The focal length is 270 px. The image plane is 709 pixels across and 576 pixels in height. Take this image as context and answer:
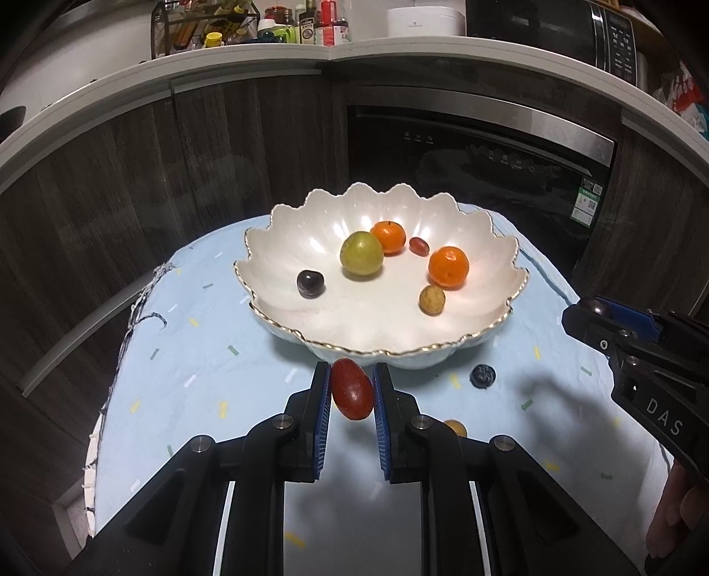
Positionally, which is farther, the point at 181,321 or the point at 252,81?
the point at 252,81

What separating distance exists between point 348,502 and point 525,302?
10.83 inches

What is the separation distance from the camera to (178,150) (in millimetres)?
362

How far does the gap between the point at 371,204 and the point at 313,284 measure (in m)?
0.16

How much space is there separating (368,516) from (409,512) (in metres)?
0.03

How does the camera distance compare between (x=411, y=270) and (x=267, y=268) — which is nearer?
(x=267, y=268)

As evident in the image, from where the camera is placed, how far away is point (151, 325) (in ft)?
0.85

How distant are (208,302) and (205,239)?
168 mm

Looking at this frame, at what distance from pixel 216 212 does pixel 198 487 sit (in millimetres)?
557

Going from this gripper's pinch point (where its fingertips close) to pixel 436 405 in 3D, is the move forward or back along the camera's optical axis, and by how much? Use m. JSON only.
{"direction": "forward", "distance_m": 0.066}

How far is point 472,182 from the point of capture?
472mm

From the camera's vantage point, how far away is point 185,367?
22.2 cm

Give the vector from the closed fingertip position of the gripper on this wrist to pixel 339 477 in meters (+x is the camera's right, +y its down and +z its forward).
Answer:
(-0.006, 0.085, 0.029)

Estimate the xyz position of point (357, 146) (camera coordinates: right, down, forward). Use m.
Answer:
(0.021, -0.388, 0.598)

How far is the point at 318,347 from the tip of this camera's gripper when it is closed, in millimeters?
36

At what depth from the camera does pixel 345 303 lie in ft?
0.91

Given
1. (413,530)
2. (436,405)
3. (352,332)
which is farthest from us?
(352,332)

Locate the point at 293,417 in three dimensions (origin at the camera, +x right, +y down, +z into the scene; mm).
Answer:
(-17, 35, 77)

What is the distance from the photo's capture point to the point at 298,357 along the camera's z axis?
0.773 ft

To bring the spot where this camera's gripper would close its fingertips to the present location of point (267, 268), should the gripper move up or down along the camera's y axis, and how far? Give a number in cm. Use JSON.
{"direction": "up", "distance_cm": 7.1}

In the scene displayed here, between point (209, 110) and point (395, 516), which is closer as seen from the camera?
point (395, 516)

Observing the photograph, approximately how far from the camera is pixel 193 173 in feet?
1.35

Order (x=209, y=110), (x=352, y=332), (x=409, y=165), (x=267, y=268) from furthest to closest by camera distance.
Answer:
(x=409, y=165), (x=209, y=110), (x=267, y=268), (x=352, y=332)

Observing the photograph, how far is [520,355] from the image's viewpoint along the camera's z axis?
0.22 m

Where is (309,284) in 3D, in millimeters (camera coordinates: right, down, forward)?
(-40, -19, 274)

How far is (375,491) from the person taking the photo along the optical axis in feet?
0.49

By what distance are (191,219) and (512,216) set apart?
63.5 centimetres
